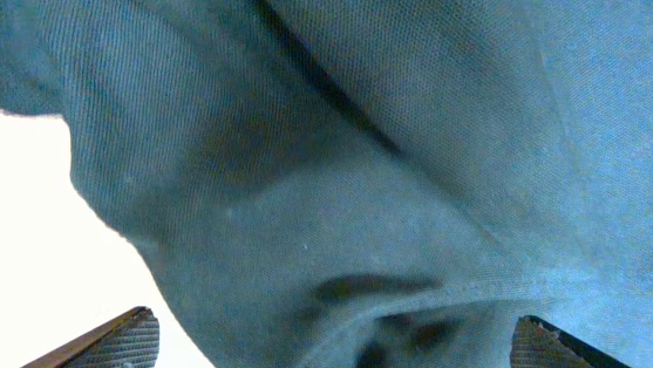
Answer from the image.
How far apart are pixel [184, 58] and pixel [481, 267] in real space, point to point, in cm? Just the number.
11.8
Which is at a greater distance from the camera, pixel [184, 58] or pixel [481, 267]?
pixel [481, 267]
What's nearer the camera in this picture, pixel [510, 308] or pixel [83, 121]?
pixel [83, 121]
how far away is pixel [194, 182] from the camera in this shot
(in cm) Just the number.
12.3
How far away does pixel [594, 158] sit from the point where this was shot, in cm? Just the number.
12.4
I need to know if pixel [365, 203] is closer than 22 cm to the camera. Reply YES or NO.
YES
